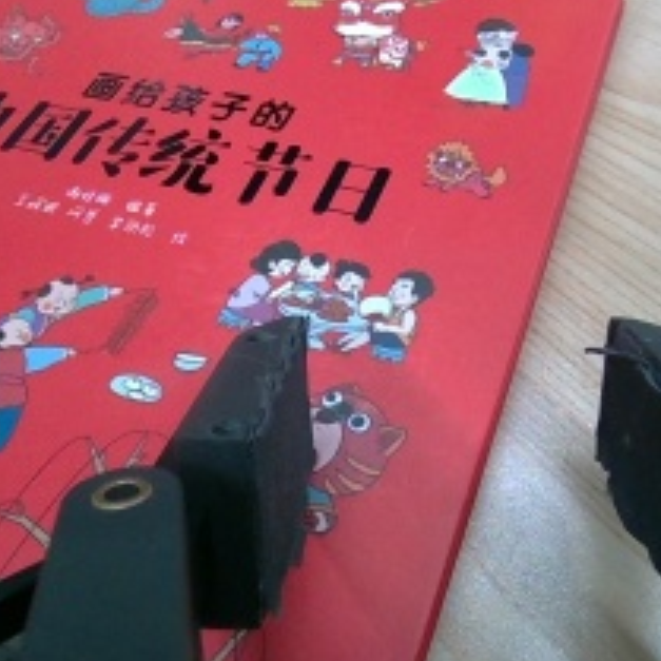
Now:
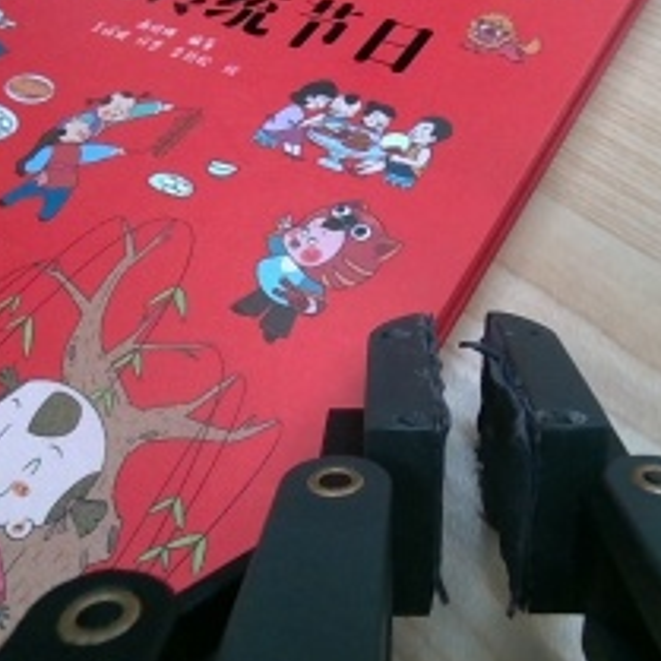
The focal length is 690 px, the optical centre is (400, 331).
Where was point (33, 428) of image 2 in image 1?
out of view
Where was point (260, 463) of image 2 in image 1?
out of view
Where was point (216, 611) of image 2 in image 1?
on the gripper
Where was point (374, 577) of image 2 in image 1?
on the gripper
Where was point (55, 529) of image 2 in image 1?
out of view
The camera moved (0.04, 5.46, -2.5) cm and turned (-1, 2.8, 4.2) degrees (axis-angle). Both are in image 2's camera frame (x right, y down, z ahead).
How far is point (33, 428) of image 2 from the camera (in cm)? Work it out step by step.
In image 1: out of view, so can't triangulate
Estimated depth ≈ 9.3 cm
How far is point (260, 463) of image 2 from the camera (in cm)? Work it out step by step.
In image 1: out of view, so can't triangulate
Estimated depth ≈ 8.8 cm
